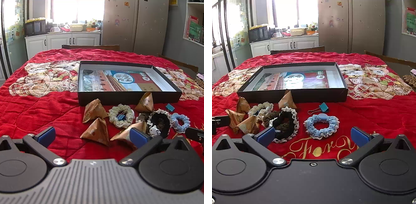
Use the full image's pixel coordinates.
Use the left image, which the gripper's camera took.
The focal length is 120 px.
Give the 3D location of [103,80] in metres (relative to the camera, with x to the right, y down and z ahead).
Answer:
(0.005, -0.072, 0.381)

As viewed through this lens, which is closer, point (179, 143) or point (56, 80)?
point (179, 143)

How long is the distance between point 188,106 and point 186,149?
33.7cm

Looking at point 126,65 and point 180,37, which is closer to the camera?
point 126,65

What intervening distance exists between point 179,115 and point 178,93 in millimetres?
81

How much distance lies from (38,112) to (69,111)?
7.7cm

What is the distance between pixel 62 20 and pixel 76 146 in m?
2.420

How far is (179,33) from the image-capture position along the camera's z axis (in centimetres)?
107.5

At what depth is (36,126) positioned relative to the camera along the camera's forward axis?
0.218 meters

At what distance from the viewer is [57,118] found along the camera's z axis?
0.244 meters

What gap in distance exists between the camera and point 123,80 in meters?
0.396

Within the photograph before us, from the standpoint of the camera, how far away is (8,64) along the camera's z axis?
135.1cm

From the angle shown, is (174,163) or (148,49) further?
(148,49)

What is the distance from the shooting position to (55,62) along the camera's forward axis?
502mm

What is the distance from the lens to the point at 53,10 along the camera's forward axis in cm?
163.1

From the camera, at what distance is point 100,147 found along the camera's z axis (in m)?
0.198

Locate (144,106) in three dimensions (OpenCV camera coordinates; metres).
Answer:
(0.099, 0.012, 0.260)
